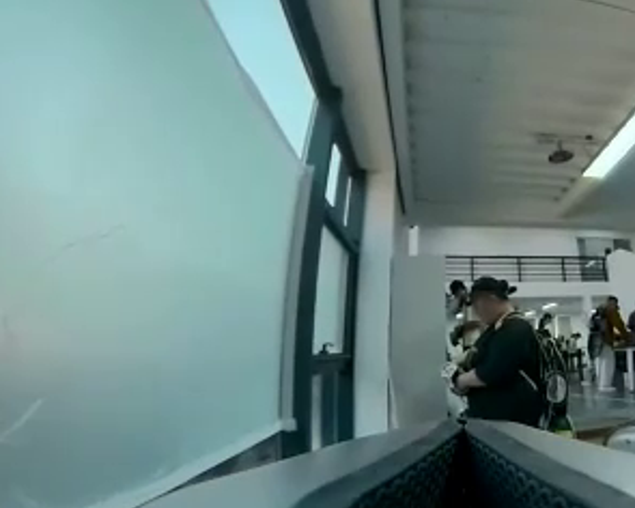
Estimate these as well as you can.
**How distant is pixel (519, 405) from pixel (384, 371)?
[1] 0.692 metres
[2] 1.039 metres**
2

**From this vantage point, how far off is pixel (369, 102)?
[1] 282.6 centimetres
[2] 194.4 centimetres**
2

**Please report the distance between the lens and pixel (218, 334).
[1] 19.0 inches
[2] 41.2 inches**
2

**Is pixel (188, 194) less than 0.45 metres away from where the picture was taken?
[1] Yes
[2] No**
2

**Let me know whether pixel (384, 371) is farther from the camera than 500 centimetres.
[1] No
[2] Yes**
1

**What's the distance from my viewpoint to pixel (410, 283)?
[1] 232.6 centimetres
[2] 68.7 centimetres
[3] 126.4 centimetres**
1

